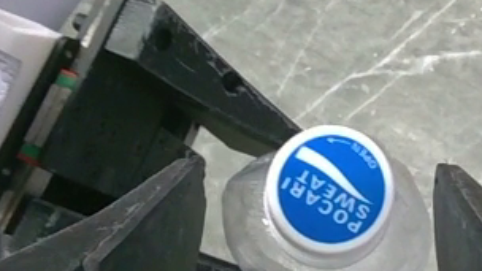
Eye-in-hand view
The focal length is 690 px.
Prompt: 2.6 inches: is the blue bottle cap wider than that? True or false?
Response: False

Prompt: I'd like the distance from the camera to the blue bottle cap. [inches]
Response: 6.1

